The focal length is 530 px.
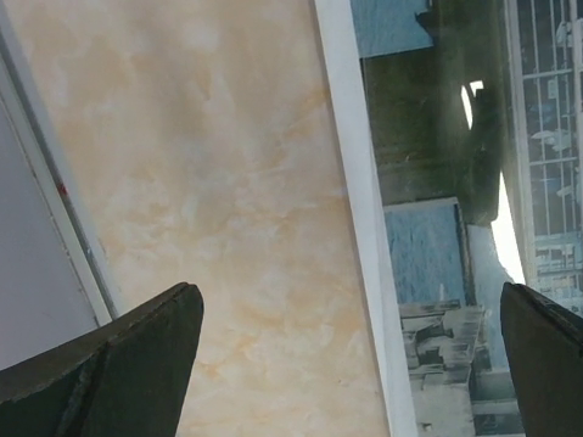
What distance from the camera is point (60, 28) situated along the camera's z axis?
10.02 inches

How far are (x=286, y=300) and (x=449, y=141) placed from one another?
111 millimetres

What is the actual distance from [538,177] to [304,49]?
4.51 inches

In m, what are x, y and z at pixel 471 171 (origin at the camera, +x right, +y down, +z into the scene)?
(0.078, -0.021, 0.222)

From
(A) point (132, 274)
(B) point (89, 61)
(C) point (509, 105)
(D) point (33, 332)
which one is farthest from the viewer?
(D) point (33, 332)

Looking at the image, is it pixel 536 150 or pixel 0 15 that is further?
pixel 0 15

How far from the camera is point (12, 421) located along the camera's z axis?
6.9cm

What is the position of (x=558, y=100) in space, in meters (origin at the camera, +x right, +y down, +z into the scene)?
(0.109, -0.048, 0.204)

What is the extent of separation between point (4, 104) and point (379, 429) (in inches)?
10.69

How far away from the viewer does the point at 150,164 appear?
0.263 meters

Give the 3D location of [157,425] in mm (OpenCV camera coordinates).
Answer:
(-29, 45, 117)

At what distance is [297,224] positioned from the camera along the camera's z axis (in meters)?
0.253

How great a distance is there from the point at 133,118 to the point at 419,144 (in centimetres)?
13.5

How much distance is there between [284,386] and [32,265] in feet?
0.525

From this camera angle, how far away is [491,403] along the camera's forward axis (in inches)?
9.87

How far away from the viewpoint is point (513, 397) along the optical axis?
24.6 centimetres

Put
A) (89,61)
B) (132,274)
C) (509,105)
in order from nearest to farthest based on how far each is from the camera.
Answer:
(509,105)
(89,61)
(132,274)

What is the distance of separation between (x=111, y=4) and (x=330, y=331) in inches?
7.23

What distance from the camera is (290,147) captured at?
0.243 m

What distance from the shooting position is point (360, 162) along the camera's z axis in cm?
23.5

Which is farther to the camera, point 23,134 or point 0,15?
point 23,134

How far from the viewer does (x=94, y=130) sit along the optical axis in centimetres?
26.5
